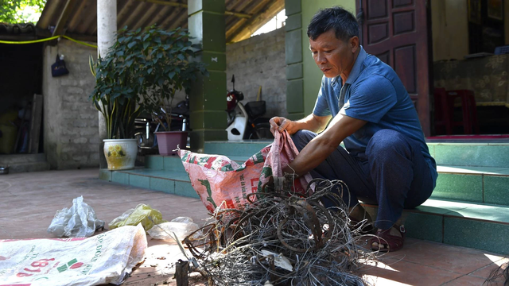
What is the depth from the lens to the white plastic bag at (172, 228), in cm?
225.6
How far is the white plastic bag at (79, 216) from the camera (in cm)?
242.0
